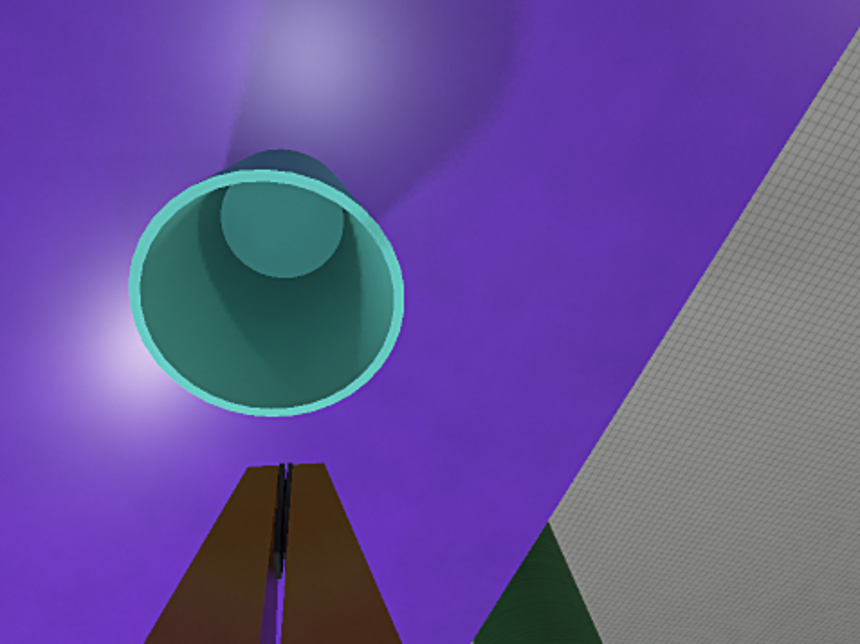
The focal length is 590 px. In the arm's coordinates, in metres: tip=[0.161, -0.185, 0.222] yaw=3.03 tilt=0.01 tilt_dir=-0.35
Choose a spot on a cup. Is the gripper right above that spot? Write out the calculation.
Cup: pixel (267, 287)
Spot straight below the gripper: (300, 264)
Gap right in the picture ≈ -0.013 m
Gap up in the picture ≈ -0.006 m
Picture right, in the arm's axes = (cos(yaw), sin(yaw)) = (cos(3.03), sin(3.03)) = (-0.994, 0.111)
Picture up, in the arm's axes = (-sin(yaw), cos(yaw)) = (-0.111, -0.994)
Move = gap right × picture right + gap up × picture up = -0.013 × (-0.994, 0.111) + (-0.006) × (-0.111, -0.994) = (0.014, 0.005) m
Goal = tip + move = (0.161, -0.185) + (0.014, 0.005) = (0.175, -0.180) m
Distance to move = √(0.014² + 0.005²) = 0.015 m
Lined up (within 0.02 m)? 0.015 < 0.02, so yes
